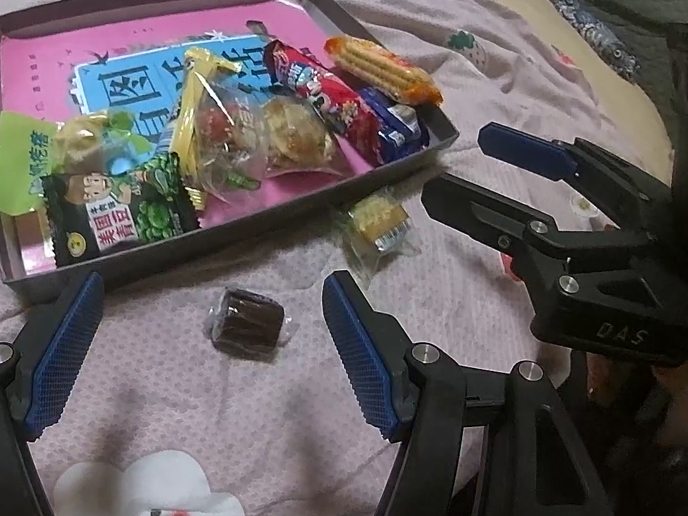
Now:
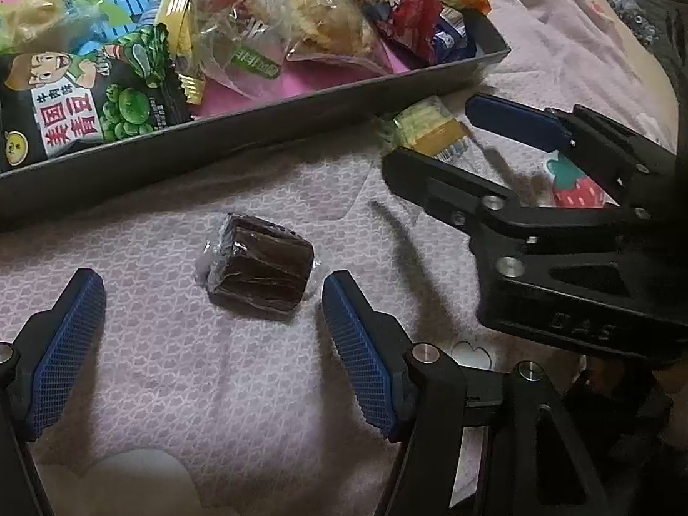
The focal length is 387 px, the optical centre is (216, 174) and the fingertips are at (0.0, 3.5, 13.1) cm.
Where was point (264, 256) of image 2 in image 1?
[250, 316]
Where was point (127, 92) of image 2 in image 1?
[152, 206]
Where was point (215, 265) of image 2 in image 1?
[216, 322]
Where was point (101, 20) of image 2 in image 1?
[128, 144]
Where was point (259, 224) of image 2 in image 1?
[246, 294]
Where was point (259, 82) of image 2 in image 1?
[246, 194]
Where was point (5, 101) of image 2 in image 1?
[65, 209]
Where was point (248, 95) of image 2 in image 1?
[238, 205]
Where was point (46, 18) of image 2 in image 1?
[88, 145]
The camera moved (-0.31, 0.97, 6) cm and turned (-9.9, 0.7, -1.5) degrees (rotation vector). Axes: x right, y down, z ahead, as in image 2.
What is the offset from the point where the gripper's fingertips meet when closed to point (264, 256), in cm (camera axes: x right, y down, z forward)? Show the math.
Same point in image 1: (250, 316)
Lens distortion: small
Without the rotation = (250, 316) rotated by (9.9, -0.7, 1.5) degrees = (241, 245)
Shift in x = 241 - 264 = -23 px
Pixels from centre = 241 - 216 = 25 px
Depth = (focal length · move right - pixels from centre · move ahead) / shift = (387 · (-0.31) - 25 · 6) / (-23) = (-119.97 - 150) / (-23) = -269.97 / (-23) = 11.7 cm
Right of the camera = (x - centre x) · depth / focal length = (264 - 216) · 11.7 / 387 = 1.5 cm
Down from the camera = (y - centre y) · depth / focal length = (256 - 174) · 11.7 / 387 = 2.5 cm
From the fingertips = (right, down, depth) - fingertips = (1.5, 2.5, 11.7) - (0.0, 3.5, 13.1) = (1.5, -1.0, -1.4) cm
Would the fingertips close on that exact spot? maybe
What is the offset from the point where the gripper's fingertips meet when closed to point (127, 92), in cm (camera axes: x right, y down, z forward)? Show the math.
Same point in image 1: (152, 206)
Lens distortion: small
Without the rotation = (152, 206) rotated by (9.9, -0.7, 1.5) degrees = (147, 137)
Shift in y = 137 - 92 = 45 px
Pixels from centre = 137 - 174 = -37 px
Depth = (focal length · move down - pixels from centre · move ahead) / shift = (387 · 0.97 - (-37) · 6) / 45 = (375.39 - (-222)) / 45 = 597.39 / 45 = 13.3 cm
Right of the camera ≈ -3.2 cm
Down from the camera ≈ -2.9 cm
From the fingertips = (right, down, depth) - fingertips = (-3.2, -2.9, 13.3) - (0.0, 3.5, 13.1) = (-3.2, -6.4, 0.2) cm
Would the fingertips close on that exact spot? no
